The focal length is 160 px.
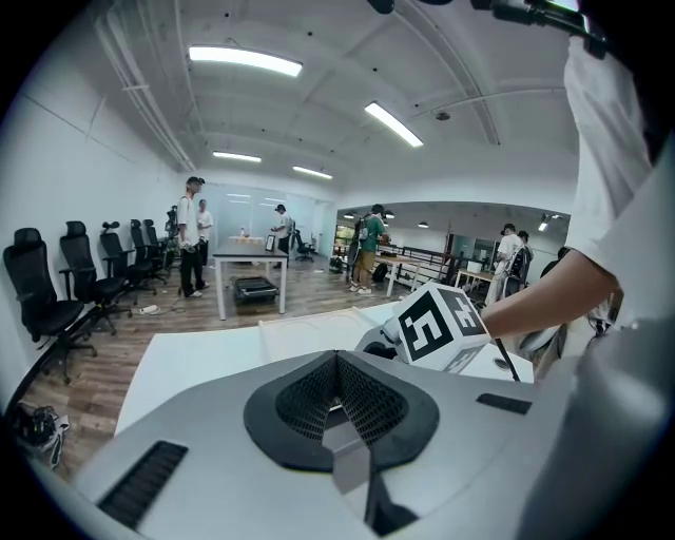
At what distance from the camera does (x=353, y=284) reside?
320.8 cm

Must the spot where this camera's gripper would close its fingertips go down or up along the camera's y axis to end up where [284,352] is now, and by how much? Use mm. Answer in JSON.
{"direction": "down", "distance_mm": 81}

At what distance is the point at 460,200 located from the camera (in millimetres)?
2682

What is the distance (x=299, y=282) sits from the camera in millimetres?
3306

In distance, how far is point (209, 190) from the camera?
12.360 ft

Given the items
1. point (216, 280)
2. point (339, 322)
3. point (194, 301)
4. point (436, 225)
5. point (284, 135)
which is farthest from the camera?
point (436, 225)

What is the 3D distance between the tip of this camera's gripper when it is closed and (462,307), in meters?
0.12

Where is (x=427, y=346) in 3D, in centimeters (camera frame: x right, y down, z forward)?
(8.2, 6.8, 12.7)

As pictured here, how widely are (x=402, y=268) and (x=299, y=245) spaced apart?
3472mm

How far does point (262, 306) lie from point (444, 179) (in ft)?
14.12

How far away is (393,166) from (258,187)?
13.560 ft

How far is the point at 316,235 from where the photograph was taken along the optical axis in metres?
6.17

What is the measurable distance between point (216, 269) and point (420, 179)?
171.45 inches

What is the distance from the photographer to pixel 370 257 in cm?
290.9

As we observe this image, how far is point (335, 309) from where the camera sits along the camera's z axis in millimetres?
2318

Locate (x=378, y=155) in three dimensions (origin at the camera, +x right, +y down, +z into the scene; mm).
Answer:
(1208, -3500, 4116)

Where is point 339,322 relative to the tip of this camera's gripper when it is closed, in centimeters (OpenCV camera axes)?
(-0.5, 6.1, 24.4)

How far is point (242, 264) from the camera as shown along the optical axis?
3958mm

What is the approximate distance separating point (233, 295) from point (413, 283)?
3.52 metres

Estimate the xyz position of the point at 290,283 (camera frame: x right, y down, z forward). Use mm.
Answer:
(-953, 229, 3154)

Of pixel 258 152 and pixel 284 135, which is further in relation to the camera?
pixel 258 152

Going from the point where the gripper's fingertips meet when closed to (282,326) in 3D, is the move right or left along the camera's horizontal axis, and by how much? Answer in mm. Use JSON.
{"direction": "left", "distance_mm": 120}

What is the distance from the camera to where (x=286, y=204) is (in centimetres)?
510.1

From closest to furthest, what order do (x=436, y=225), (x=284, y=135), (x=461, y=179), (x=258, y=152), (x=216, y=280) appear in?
1. (x=216, y=280)
2. (x=461, y=179)
3. (x=284, y=135)
4. (x=258, y=152)
5. (x=436, y=225)

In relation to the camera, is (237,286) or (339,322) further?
(237,286)

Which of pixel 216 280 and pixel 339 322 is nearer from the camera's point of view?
pixel 339 322

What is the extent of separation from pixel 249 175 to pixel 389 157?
14.029ft
